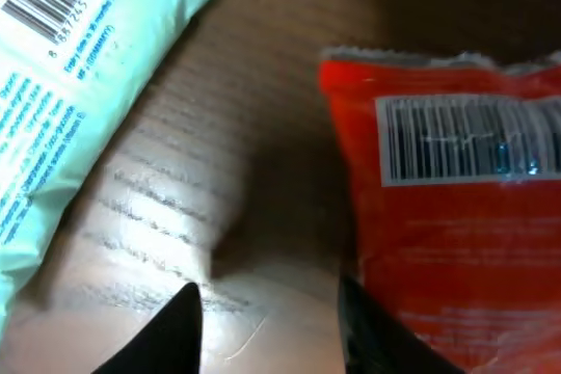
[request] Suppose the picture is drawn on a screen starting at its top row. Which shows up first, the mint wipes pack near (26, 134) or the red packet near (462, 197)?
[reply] the mint wipes pack
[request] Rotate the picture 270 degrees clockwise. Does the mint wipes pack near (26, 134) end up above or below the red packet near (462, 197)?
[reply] below
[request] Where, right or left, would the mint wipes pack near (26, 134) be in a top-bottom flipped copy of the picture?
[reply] left
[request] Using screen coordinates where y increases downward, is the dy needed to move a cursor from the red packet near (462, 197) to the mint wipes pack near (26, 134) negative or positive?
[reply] negative
